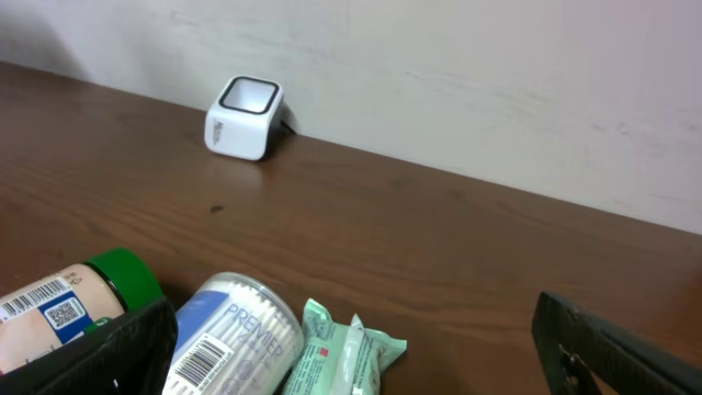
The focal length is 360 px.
Depth reading at the cotton-swab tub at (239, 345)?
1: 113 millimeters 2: 319 millimeters 3: 189 millimeters
3
left or right of the gripper, the cotton-swab tub at (239, 345)?
1: right 2: left
2
Say whether the arm needs to shift left or right to align with the white cube scanner at (242, 121).
1: left 2: right
1
Along the approach vector, what's the offset from the TCP to the mint wipes pack at (349, 352)?
1: 47 millimeters 2: 102 millimeters
2
In this wrist-cam shot, should you move up or down to point straight at the mint wipes pack at (349, 352)?
1: down 2: up
1
Determine, in the wrist camera frame, whether the TCP must shift up or down to point straight at the cotton-swab tub at (239, 345).
1: down 2: up
1
